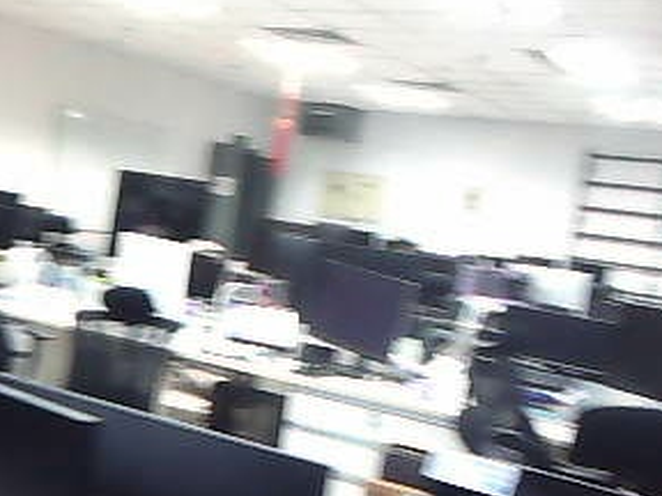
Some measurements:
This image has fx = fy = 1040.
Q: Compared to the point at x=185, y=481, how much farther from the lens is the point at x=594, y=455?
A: 1406 mm
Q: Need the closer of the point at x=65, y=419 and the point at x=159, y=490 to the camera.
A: The point at x=65, y=419
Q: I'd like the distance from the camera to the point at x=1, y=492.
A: 741 mm
